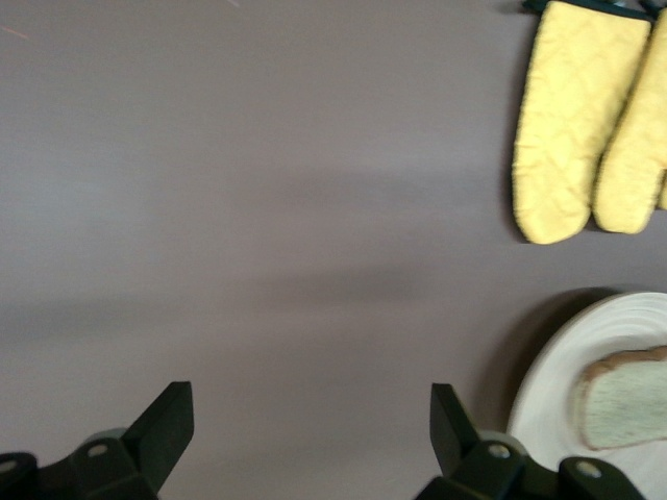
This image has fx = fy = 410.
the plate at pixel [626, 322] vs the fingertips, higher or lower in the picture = higher
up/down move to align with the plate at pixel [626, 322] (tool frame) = down 0.039 m
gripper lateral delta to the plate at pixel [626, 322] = right 0.335 m
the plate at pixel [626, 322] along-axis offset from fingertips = 0.283 m
